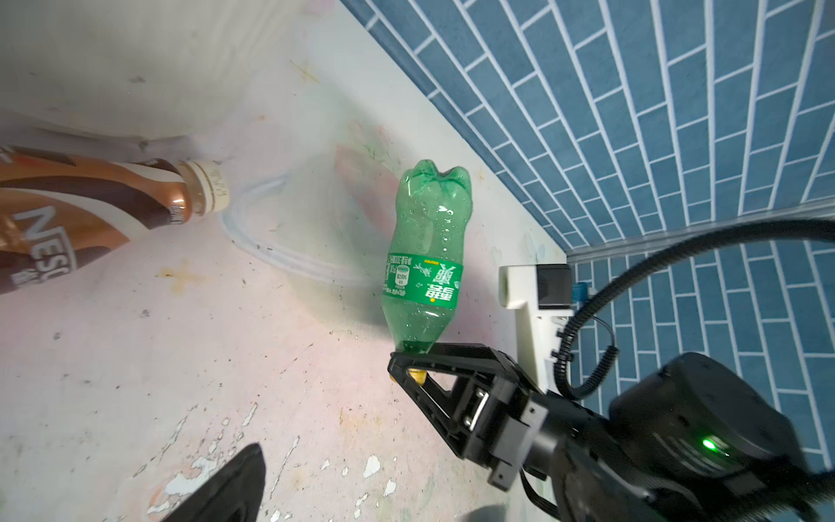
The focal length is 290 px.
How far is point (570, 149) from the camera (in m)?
0.528
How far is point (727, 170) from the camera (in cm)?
52.7
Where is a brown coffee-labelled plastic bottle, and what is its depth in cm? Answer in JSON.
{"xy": [79, 205], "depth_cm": 13.8}
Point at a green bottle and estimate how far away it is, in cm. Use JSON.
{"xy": [424, 265], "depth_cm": 20.6}
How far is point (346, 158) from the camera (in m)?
0.316
